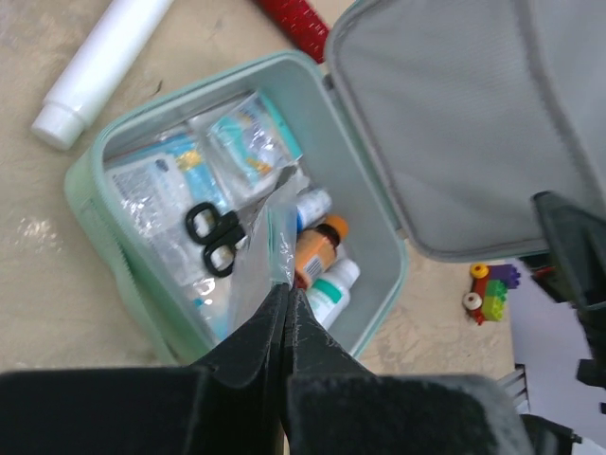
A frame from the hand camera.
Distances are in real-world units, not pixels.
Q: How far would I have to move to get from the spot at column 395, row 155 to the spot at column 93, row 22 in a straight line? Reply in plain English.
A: Approximately 11 inches.
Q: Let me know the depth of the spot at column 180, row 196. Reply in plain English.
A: About 11 inches.
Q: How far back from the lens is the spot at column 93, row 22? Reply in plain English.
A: Around 11 inches.
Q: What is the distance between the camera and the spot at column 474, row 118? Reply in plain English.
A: I'd estimate 12 inches.
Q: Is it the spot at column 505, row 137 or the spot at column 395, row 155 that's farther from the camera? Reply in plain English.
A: That's the spot at column 395, row 155.
